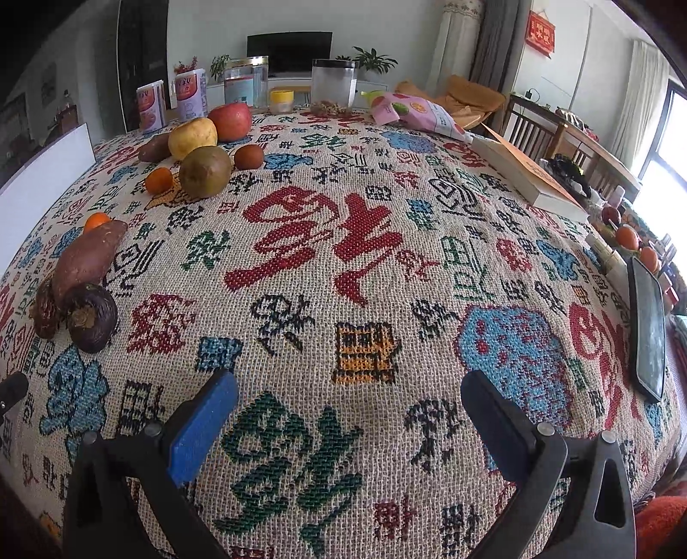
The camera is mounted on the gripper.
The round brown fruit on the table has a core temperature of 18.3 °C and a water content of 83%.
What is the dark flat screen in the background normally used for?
It is normally used for watching programmes and videos.
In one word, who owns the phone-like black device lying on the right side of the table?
Unknown
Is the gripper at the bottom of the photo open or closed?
The gripper is open, with a wide gap between its two fingers.
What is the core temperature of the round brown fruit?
18.3 °C
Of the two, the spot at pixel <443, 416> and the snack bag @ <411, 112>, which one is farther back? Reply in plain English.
The snack bag @ <411, 112> is more distant.
